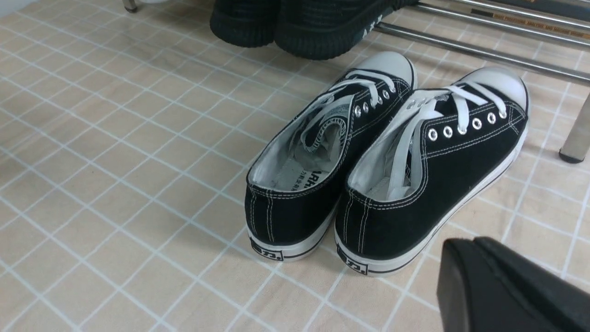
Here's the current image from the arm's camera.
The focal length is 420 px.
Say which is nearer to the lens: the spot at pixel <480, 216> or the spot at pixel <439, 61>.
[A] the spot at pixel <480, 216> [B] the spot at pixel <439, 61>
[A]
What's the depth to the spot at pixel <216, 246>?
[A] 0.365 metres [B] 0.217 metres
[A]
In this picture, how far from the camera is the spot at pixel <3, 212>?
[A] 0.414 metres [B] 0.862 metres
[A]
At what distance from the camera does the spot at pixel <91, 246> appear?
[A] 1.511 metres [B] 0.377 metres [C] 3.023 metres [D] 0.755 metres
[B]
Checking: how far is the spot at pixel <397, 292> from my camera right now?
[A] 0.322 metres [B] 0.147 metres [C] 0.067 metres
[A]
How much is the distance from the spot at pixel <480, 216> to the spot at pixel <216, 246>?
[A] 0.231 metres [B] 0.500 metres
[A]
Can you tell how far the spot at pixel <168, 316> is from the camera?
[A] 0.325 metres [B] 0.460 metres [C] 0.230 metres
[A]
